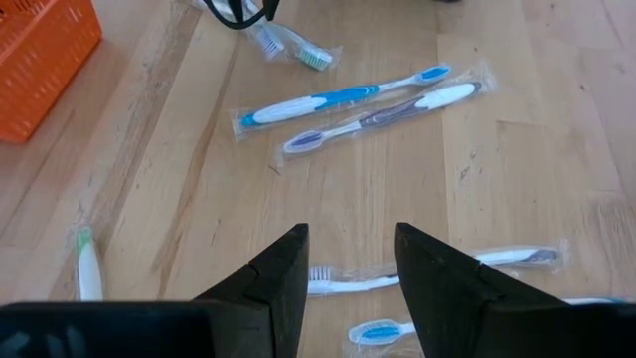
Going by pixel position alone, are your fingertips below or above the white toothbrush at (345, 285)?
The fingertips appear above the white toothbrush at (345, 285) in the photo.
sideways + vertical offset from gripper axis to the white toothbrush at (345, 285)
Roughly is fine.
The gripper should go 1 cm right and 8 cm down.
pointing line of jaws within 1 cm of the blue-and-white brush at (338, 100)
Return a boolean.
false
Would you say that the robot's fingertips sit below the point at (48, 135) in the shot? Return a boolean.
True.
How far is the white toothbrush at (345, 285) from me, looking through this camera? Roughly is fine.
That's 21 cm.
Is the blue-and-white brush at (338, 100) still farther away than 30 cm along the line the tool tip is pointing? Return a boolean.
false
